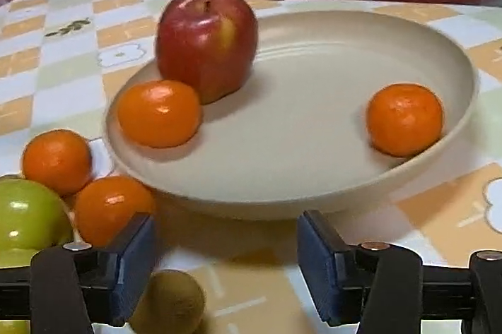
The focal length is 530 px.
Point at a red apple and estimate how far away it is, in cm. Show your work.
Position in the image: (208, 30)
Edge pixels: (157, 30), (253, 58)
Span in the image = sqrt((253 - 157)^2 + (58 - 30)^2) = 100 px
Actual span ≈ 5.7 cm
Distance = focal length * actual span / span in the image = 530 * 5.7 / 100 = 30.2 cm
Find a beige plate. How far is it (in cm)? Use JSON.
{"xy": [279, 148], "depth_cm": 26.2}
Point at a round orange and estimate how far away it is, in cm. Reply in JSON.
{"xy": [405, 113], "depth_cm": 22.5}
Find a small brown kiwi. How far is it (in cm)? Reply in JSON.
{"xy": [170, 311], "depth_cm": 16.4}
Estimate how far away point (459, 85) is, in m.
0.25
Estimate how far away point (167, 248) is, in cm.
21.9
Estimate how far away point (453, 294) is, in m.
0.08
